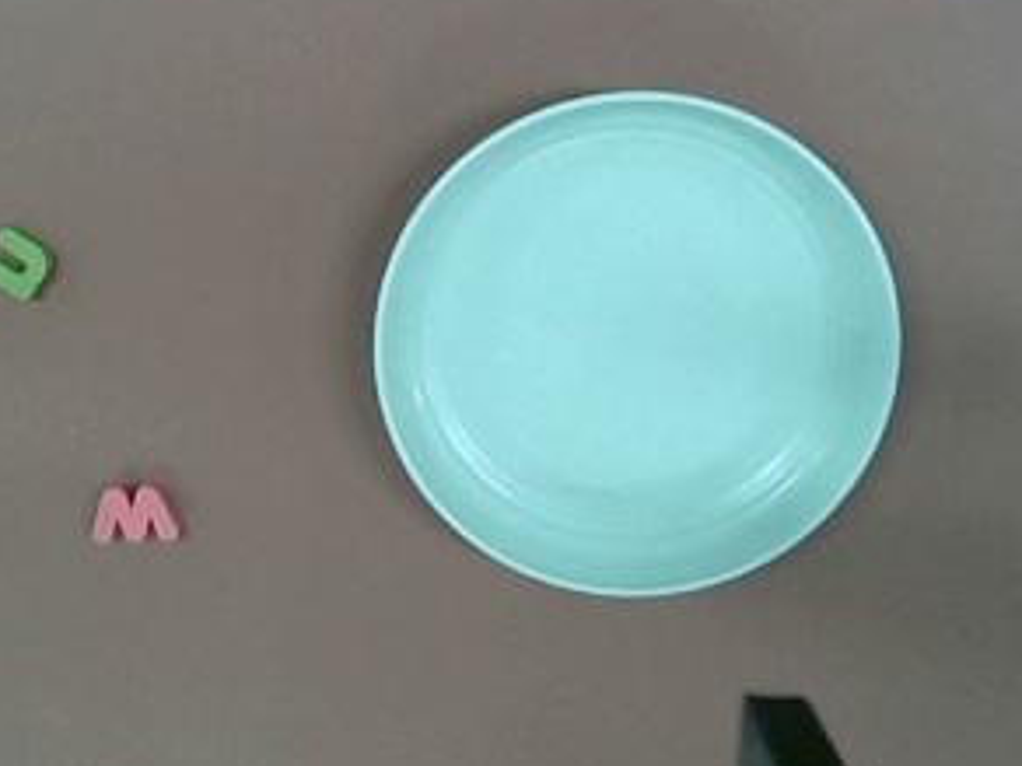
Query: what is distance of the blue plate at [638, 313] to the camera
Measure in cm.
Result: 52.9 cm
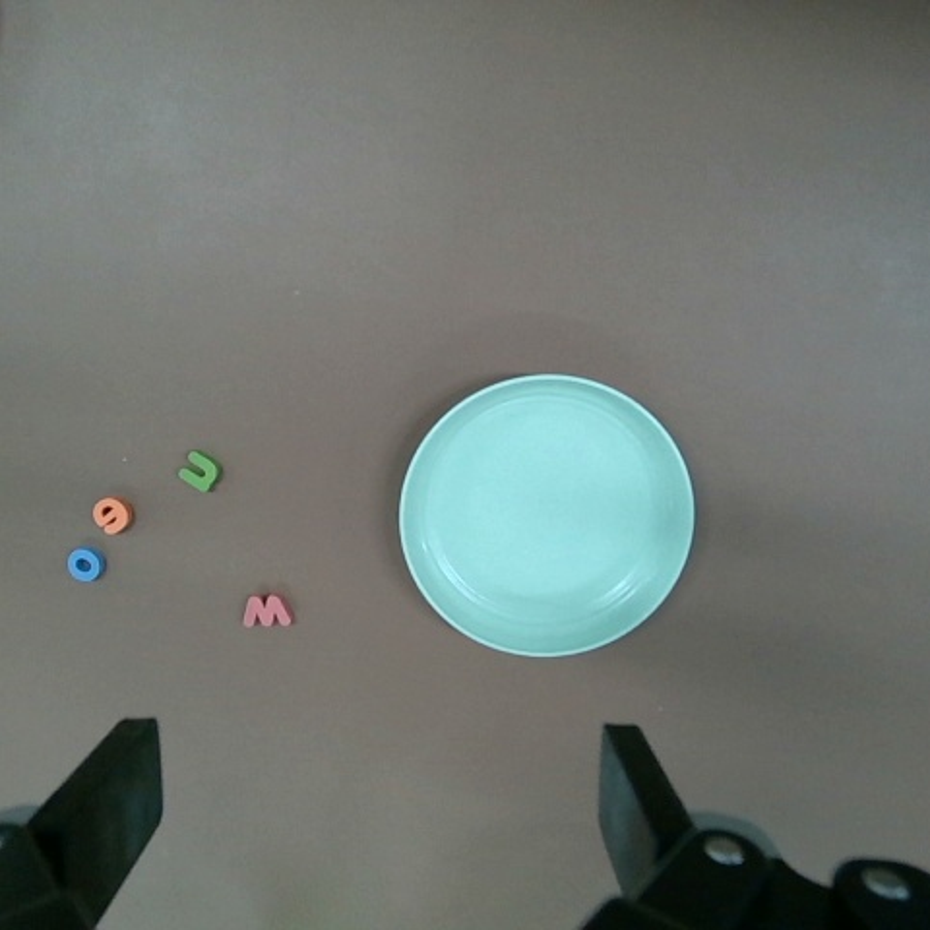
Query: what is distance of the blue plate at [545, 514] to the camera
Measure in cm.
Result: 52.6 cm
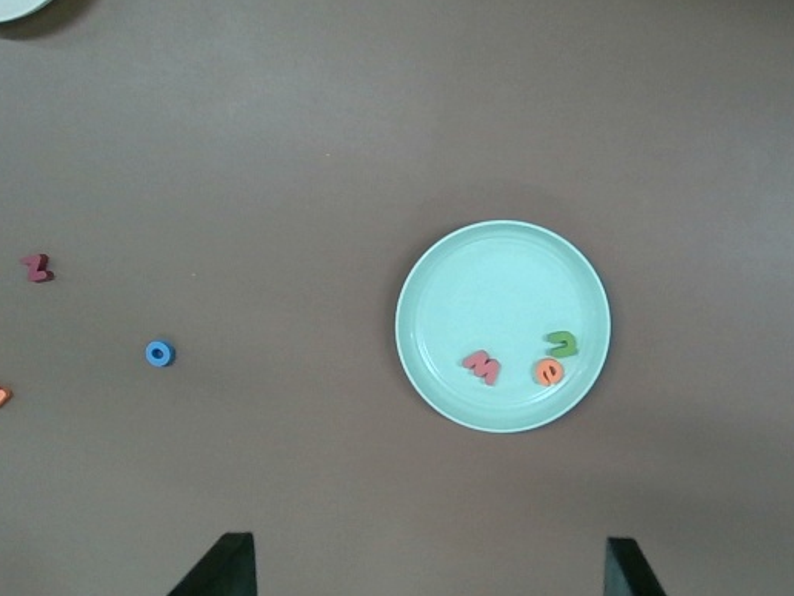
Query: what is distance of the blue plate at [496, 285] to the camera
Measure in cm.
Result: 56.1 cm
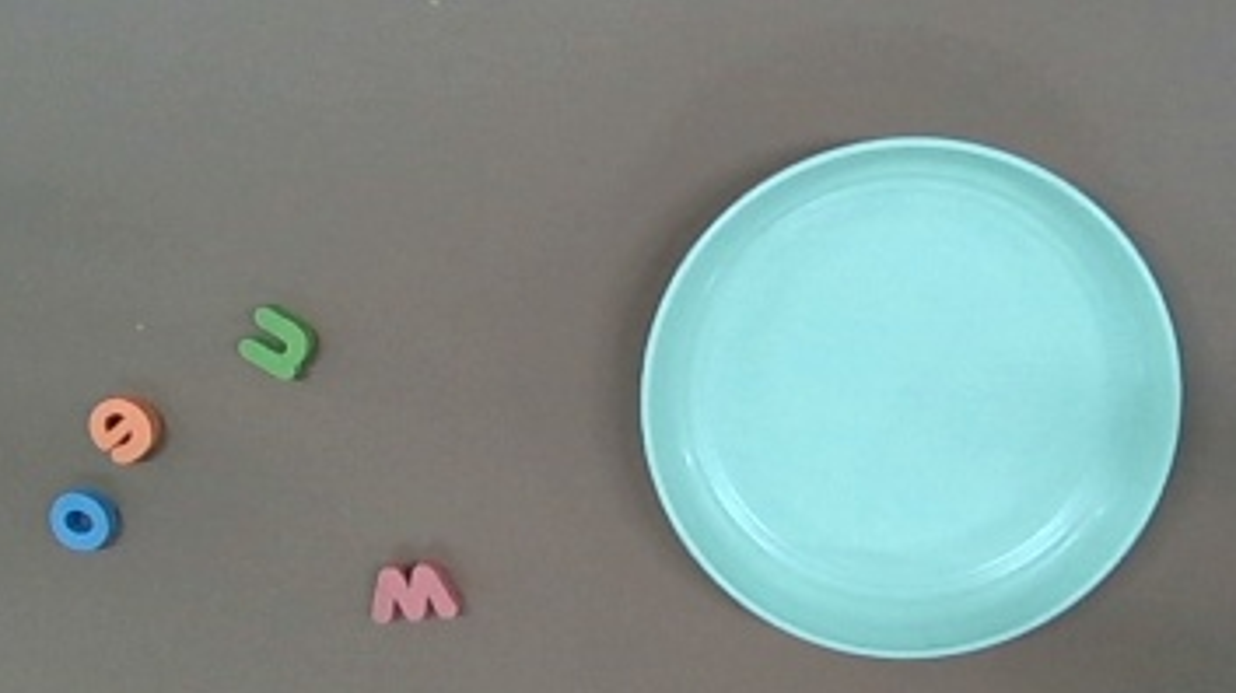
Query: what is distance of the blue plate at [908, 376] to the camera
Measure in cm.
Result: 51.6 cm
